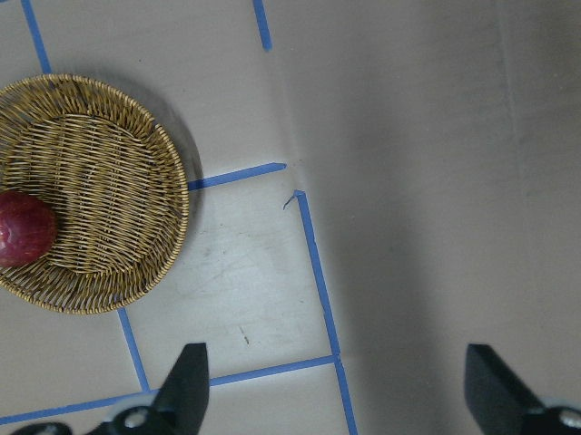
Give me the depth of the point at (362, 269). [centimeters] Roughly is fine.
48 cm
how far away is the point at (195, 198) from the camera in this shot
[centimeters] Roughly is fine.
47 cm
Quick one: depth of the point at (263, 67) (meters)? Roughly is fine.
0.44 m
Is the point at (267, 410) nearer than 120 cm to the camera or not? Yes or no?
Yes
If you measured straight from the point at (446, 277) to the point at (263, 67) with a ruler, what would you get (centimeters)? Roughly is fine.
31 cm
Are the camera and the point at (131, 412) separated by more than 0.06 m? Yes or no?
Yes
